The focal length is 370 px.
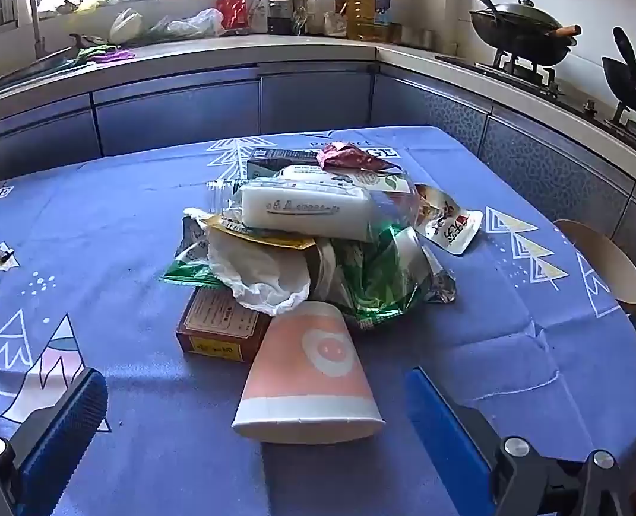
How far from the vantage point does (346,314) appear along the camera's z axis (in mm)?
260

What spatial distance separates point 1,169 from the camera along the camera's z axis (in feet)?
1.648

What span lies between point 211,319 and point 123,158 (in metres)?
0.384

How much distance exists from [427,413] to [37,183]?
1.903 feet

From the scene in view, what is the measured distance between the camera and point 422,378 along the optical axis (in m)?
0.104

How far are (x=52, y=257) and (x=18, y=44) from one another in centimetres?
94.2

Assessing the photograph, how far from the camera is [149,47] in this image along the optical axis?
798 mm

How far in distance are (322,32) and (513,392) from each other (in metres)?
1.174

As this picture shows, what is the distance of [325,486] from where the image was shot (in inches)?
7.38

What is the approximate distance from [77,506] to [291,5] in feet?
4.402

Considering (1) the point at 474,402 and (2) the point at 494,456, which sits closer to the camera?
(2) the point at 494,456

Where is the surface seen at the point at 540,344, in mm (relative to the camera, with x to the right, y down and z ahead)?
(209, 75, 284)

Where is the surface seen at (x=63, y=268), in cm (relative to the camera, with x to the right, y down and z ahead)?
(-24.4, 0.9, 29.0)

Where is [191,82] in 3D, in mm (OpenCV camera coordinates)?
(-255, -378, 676)

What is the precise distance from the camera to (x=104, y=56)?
0.604 meters

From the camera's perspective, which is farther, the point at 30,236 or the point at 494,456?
the point at 30,236

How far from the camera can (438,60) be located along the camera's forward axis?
0.831 metres

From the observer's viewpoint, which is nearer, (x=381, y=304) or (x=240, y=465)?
(x=240, y=465)

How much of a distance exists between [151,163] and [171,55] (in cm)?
31.9

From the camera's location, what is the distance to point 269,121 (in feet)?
2.794

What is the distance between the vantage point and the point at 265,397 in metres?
0.191

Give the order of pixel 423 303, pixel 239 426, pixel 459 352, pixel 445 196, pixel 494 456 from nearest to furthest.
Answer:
pixel 494 456 → pixel 239 426 → pixel 459 352 → pixel 423 303 → pixel 445 196

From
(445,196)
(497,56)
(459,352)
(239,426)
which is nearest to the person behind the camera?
(239,426)
